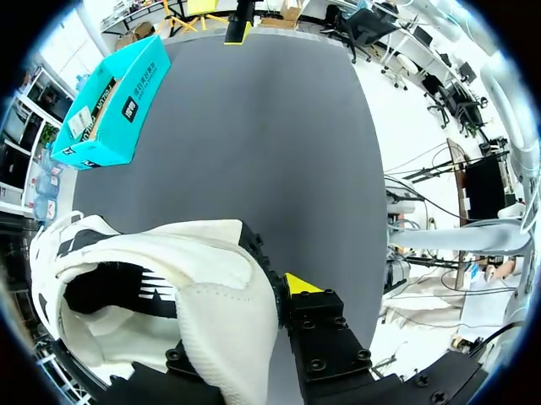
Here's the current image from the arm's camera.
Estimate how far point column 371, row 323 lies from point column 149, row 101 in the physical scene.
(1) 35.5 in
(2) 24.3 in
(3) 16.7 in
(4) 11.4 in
(1) 35.5 in
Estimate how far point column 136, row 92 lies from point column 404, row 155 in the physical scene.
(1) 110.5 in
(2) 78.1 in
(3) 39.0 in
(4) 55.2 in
(2) 78.1 in
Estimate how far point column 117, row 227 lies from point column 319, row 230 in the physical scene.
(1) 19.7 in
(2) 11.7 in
(1) 19.7 in
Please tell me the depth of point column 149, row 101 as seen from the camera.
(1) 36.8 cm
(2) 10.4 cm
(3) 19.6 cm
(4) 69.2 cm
(1) 36.8 cm
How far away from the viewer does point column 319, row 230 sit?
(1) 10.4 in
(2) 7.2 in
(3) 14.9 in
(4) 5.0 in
(3) 14.9 in
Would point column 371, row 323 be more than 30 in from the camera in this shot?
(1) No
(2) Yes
(1) No
